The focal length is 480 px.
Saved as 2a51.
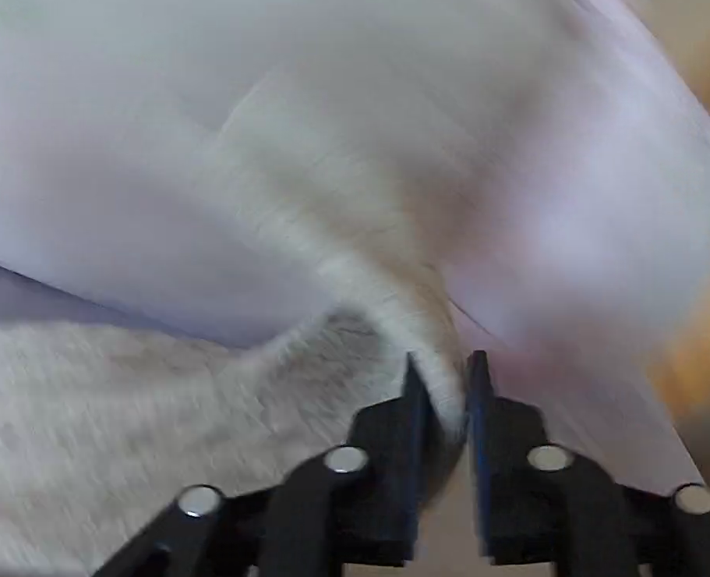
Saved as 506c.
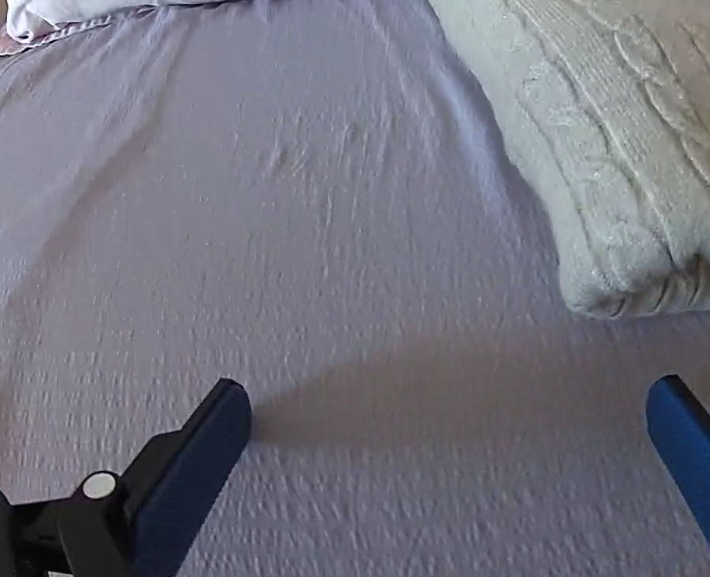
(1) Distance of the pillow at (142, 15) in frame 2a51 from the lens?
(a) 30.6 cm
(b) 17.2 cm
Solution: b
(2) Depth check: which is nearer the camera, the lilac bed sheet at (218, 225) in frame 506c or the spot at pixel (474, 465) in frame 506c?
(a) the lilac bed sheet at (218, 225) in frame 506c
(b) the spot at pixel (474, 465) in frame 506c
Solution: b
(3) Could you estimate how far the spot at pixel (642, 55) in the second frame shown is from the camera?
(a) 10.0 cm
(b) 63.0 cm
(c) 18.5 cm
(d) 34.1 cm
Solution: a
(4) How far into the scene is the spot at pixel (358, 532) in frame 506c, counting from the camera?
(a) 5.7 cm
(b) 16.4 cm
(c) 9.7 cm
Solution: c
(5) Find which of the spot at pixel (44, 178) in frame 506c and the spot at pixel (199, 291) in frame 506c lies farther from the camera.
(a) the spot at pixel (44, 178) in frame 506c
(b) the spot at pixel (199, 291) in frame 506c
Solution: a
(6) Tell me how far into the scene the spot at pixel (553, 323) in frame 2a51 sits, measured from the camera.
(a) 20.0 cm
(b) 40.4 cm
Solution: b
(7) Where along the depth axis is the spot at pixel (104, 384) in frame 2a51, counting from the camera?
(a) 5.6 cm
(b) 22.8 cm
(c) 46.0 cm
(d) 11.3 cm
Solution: b
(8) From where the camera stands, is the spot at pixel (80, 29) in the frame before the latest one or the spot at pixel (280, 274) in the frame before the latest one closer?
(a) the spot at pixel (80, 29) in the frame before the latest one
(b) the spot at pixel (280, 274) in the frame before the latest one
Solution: a
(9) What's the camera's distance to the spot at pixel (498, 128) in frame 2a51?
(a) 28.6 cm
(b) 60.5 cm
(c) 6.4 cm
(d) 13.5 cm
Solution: a
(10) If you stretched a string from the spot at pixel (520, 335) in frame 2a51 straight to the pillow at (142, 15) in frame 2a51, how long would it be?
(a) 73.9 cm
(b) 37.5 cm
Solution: b
